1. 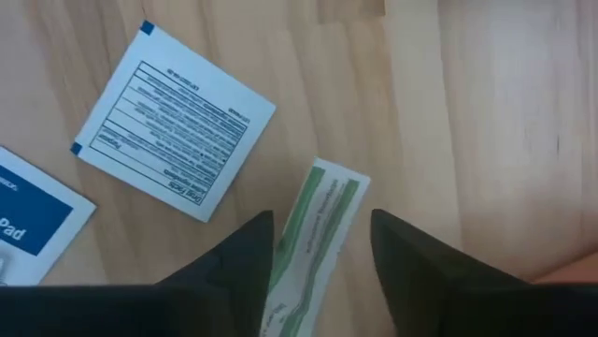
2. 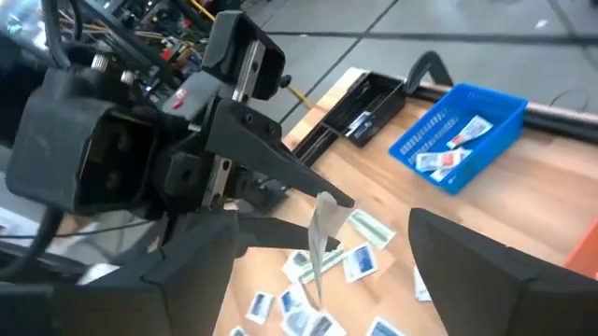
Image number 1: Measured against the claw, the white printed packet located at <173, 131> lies left.
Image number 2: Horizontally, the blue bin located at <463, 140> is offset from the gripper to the right.
